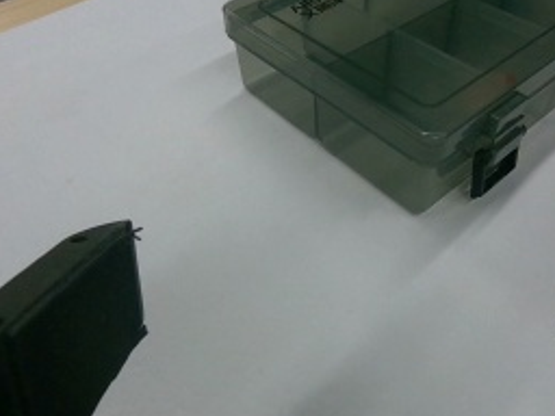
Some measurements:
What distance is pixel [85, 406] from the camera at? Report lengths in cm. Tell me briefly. 7.5 centimeters from the camera.
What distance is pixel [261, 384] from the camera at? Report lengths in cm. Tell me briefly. 15.6 centimeters from the camera.
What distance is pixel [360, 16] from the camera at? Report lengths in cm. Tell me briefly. 22.0 centimeters from the camera.
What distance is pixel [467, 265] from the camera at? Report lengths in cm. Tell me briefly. 17.8 centimeters from the camera.
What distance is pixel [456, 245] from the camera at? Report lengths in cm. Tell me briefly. 18.4 centimeters from the camera.
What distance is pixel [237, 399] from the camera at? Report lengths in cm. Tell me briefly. 15.4 centimeters from the camera.
